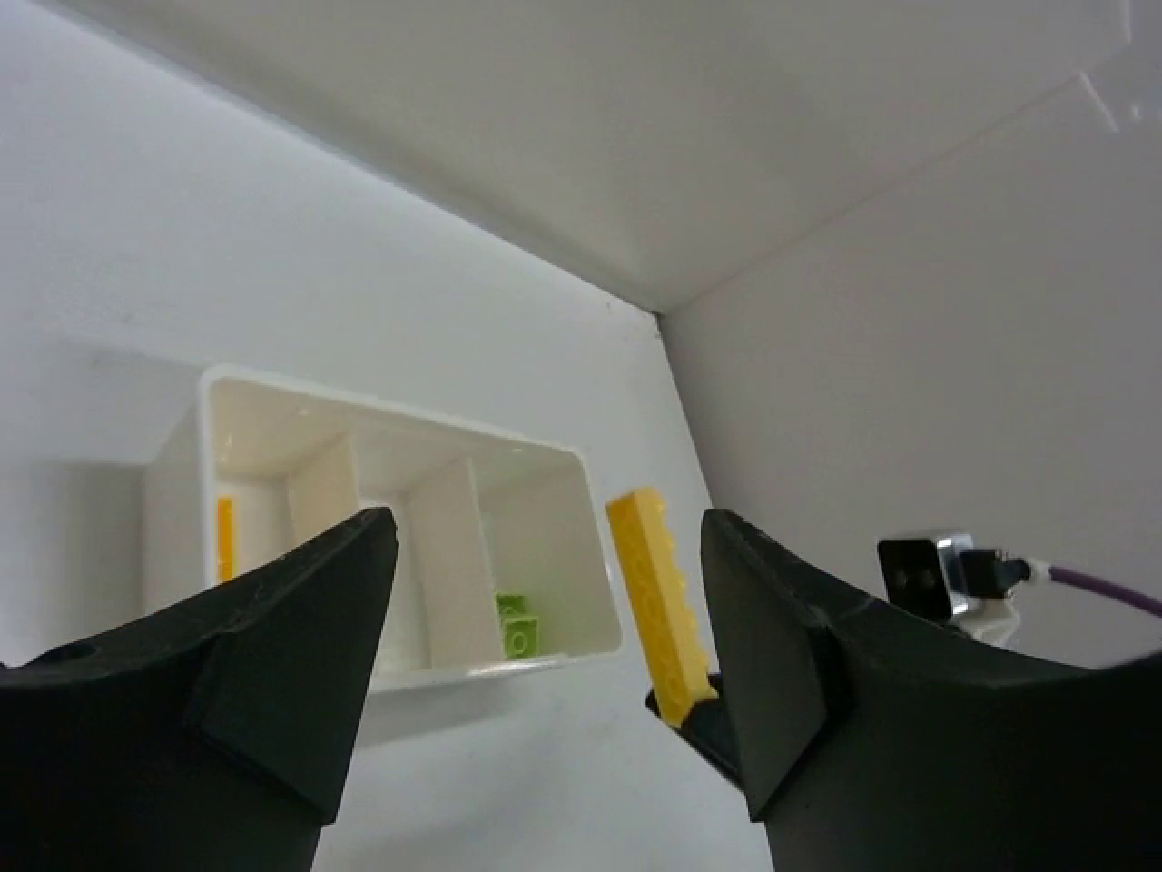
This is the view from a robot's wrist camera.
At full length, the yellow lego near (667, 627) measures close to 0.085 m.
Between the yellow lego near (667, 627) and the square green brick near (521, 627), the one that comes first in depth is the yellow lego.
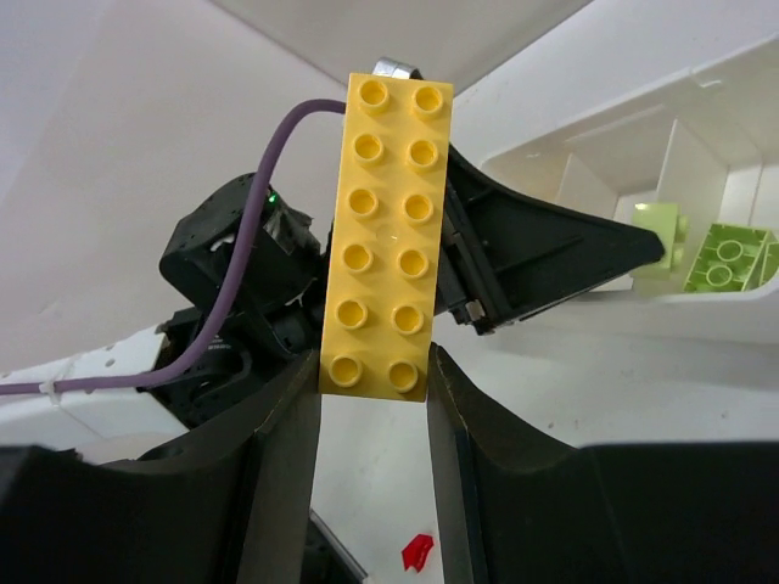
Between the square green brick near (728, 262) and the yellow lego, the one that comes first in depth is the yellow lego.
